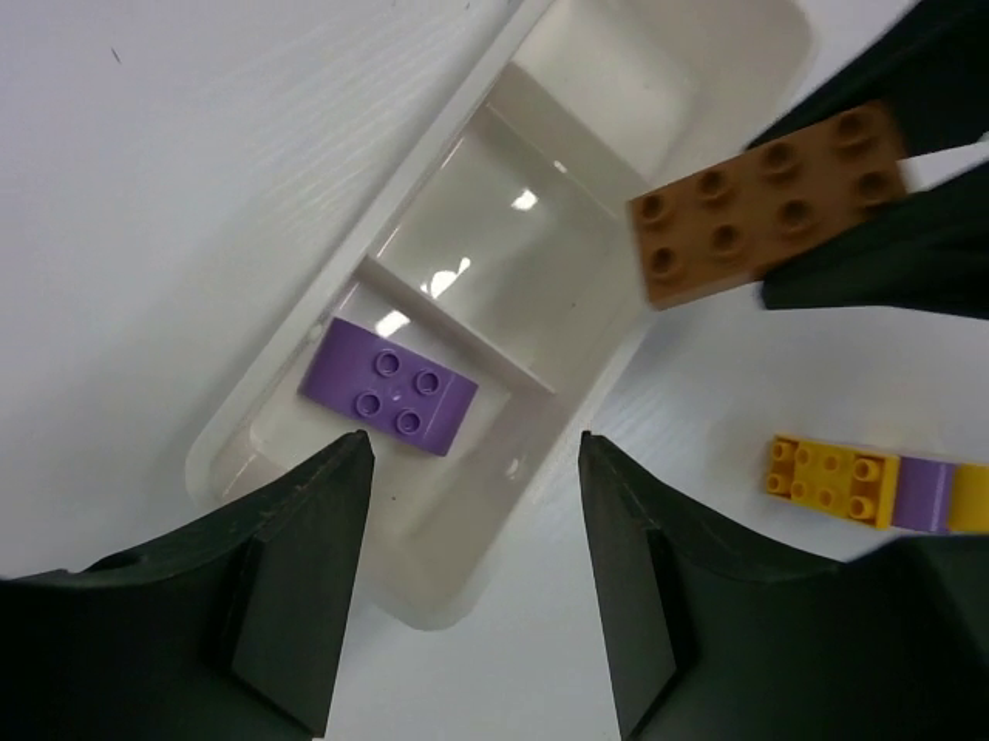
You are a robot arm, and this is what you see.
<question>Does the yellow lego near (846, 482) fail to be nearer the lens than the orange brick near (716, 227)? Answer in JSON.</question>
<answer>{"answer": "yes"}</answer>
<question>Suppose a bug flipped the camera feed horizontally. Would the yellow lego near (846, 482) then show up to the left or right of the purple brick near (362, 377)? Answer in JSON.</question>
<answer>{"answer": "left"}</answer>
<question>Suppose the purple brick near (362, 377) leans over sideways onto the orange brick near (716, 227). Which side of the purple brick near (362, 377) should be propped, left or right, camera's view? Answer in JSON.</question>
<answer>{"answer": "right"}</answer>
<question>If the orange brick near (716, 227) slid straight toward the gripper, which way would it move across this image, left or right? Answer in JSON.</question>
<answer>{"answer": "left"}</answer>
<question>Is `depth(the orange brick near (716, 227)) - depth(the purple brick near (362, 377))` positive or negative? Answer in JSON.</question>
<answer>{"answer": "negative"}</answer>
